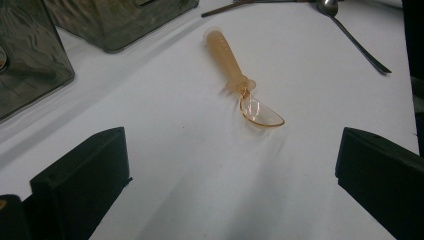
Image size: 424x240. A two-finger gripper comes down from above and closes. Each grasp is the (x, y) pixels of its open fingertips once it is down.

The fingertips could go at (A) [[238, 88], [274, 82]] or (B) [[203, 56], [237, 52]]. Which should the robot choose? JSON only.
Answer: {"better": "B", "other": "slips"}

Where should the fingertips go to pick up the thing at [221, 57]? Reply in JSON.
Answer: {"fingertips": [[205, 57], [237, 54]]}

